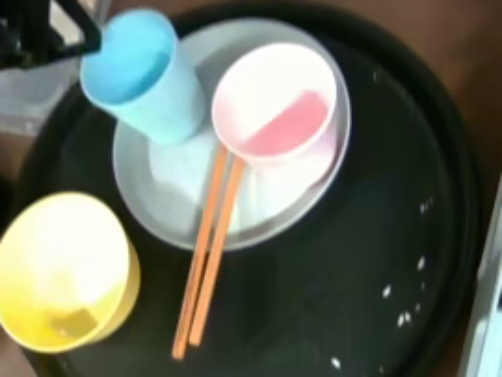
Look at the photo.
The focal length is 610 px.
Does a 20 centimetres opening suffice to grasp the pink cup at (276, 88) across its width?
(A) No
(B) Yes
(B)
